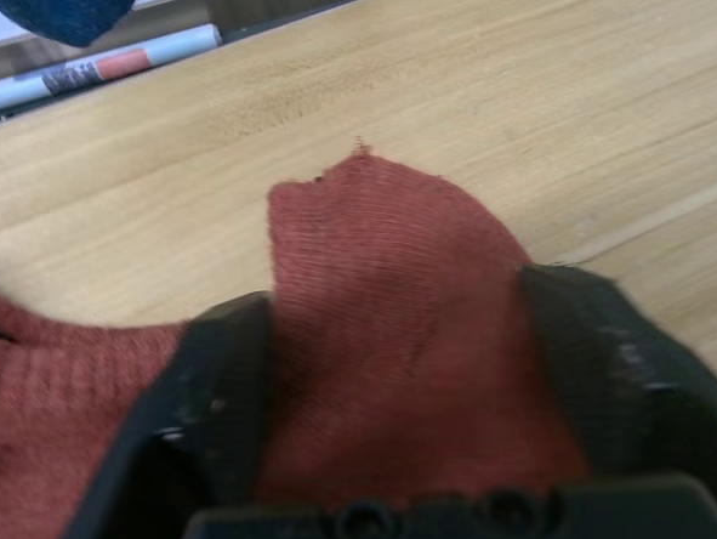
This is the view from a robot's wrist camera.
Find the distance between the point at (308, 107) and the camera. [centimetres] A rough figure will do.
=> 14
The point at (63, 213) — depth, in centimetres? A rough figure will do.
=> 12
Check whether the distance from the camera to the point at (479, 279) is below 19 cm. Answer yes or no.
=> yes
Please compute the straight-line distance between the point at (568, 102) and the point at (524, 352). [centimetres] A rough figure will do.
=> 8
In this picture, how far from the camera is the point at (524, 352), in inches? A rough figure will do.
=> 4
